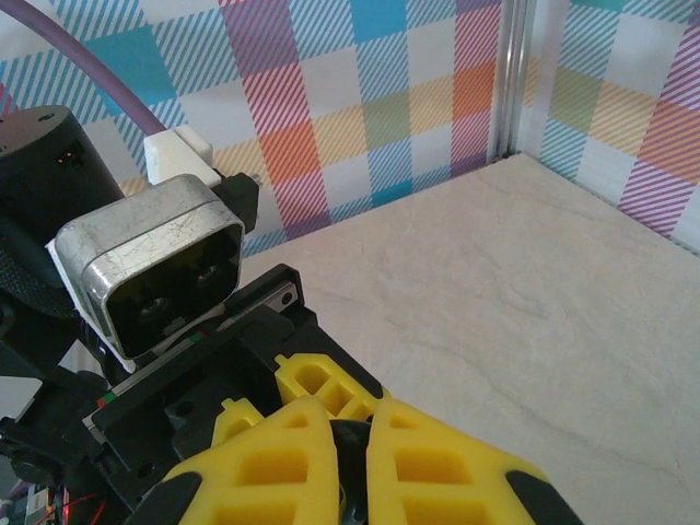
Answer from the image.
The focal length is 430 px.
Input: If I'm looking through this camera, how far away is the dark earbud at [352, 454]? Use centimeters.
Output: Roughly 9.1 cm.
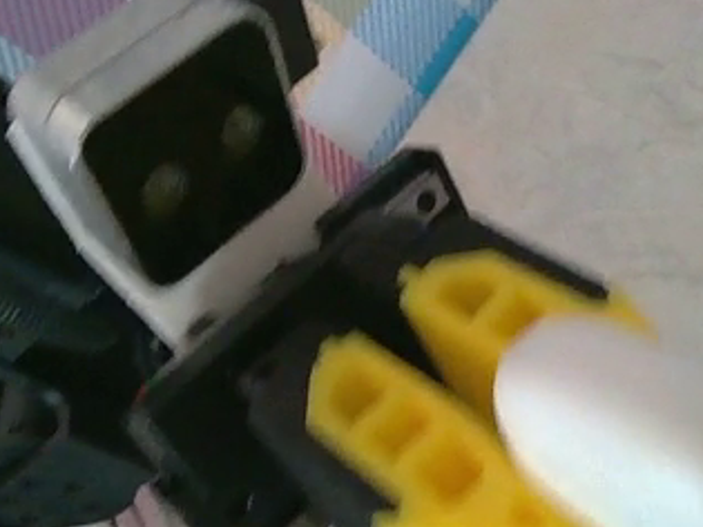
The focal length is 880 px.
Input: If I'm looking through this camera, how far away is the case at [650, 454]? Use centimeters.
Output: Roughly 11.5 cm.
